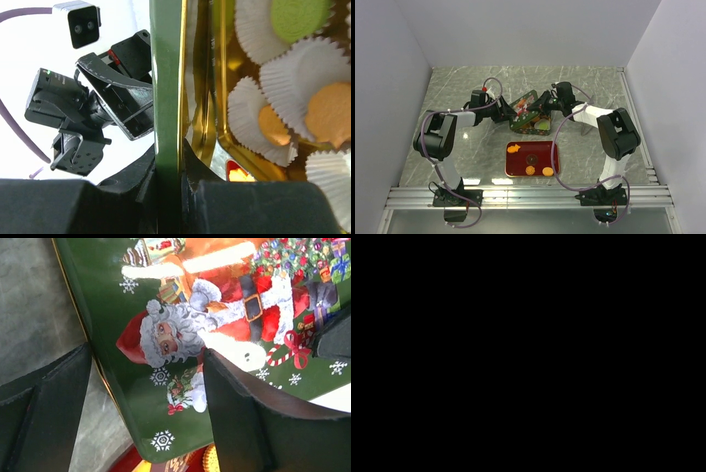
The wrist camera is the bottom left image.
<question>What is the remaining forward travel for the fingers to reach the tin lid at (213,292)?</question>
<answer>0.9 inches</answer>
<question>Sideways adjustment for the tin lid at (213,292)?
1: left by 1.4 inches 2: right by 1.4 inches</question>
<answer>2: right by 1.4 inches</answer>
